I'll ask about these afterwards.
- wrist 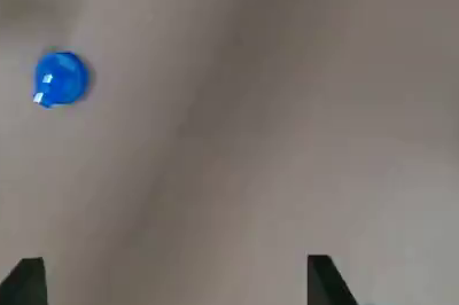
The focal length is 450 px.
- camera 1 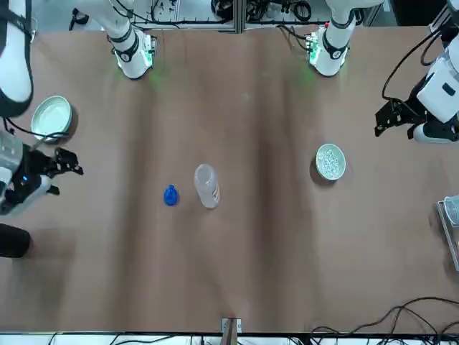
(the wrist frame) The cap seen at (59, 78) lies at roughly 510 mm from the camera.
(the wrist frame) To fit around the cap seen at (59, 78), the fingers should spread 64 mm.
